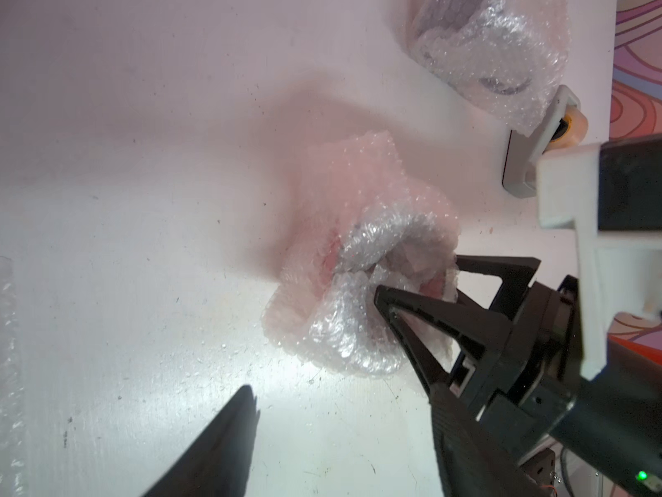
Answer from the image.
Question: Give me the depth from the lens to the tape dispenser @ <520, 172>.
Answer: 32.3 cm.

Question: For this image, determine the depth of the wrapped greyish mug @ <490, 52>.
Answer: 21.5 cm.

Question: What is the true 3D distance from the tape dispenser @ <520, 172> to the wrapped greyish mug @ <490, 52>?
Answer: 15.9 cm.

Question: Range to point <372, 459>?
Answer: 28.5 cm.

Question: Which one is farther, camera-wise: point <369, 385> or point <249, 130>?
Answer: Point <369, 385>.

